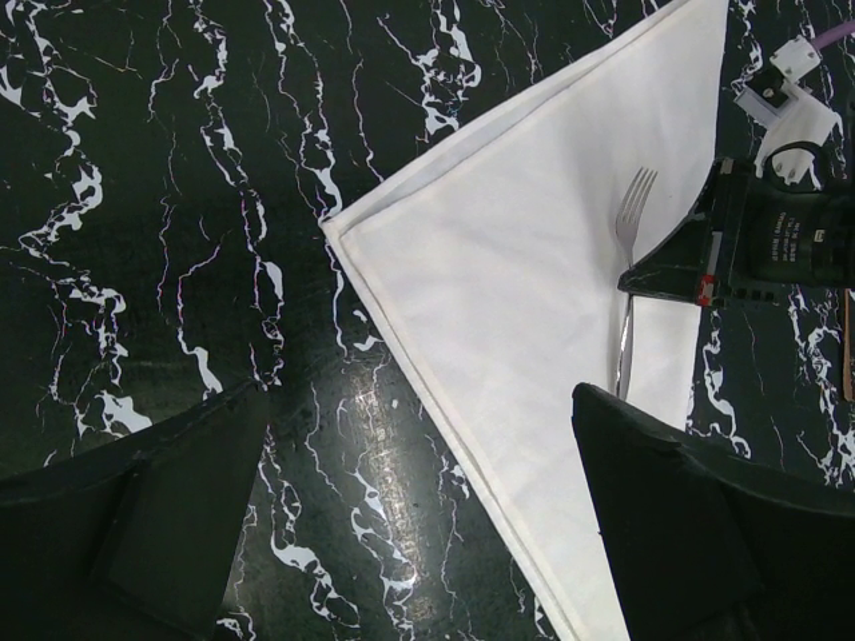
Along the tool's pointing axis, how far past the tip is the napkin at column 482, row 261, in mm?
219 mm
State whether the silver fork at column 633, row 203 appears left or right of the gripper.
right
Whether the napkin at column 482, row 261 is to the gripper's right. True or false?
true
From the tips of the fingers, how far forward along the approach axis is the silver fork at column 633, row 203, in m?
0.296 m
